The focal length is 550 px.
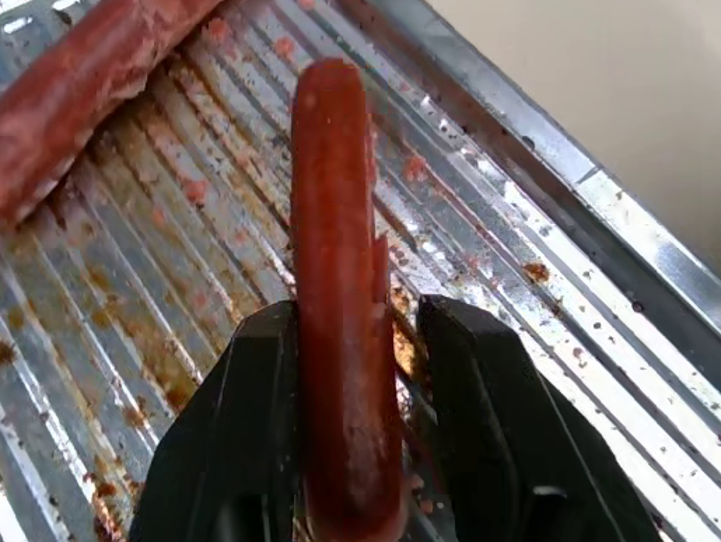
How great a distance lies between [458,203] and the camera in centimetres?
11.7

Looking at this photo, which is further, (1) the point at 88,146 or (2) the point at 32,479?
(1) the point at 88,146

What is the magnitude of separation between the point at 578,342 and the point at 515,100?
52 mm

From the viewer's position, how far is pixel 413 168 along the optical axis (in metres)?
0.119

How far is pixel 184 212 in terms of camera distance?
0.112m

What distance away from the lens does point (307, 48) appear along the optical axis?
12.9cm

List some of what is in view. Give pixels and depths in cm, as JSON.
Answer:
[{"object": "slim red-orange sausage", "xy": [339, 313], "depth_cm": 8.7}]

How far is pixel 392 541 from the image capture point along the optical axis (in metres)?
0.090

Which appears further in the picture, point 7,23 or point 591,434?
point 7,23

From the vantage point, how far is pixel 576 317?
0.110 m

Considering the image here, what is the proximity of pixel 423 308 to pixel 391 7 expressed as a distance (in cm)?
7.4

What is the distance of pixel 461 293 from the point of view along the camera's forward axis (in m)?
0.110

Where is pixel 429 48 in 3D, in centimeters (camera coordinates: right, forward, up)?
(1.6, 12.6, 5.1)

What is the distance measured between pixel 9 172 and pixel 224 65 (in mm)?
53

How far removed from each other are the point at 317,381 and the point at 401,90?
7.3 centimetres

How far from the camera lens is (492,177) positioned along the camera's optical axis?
119 mm

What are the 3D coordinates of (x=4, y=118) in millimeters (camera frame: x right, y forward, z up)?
(-68, 101, 29)

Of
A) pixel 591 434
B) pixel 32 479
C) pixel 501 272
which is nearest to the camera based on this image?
pixel 591 434
